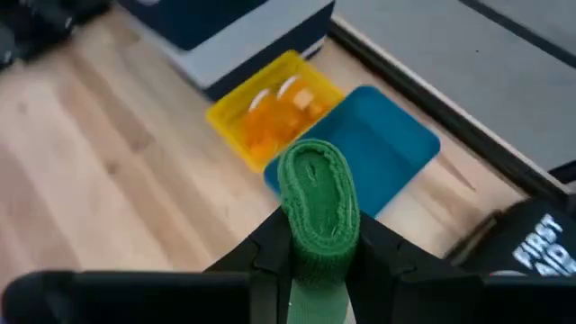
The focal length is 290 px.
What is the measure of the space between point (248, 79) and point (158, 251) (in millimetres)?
254

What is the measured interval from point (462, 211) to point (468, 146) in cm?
9.8

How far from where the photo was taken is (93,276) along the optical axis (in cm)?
3.5

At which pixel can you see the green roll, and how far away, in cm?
[320, 202], 9.0 cm

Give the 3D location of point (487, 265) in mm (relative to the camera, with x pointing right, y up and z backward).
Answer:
(211, -108, -306)

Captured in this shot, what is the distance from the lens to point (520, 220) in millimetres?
325

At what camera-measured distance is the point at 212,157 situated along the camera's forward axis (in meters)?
0.421

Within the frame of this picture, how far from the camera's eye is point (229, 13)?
0.285 metres

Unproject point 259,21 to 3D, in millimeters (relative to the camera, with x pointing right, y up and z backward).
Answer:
(-31, 158, -324)

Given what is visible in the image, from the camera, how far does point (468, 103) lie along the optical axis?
1461mm

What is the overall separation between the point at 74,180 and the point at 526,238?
573 millimetres

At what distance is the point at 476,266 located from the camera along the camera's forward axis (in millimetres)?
308

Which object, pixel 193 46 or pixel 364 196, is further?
pixel 364 196

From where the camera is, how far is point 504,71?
152.5 centimetres

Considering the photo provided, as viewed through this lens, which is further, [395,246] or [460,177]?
[460,177]

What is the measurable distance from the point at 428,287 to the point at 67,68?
2.028 feet

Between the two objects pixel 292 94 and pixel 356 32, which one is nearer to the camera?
pixel 292 94

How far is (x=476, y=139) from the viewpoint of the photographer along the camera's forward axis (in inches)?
16.00
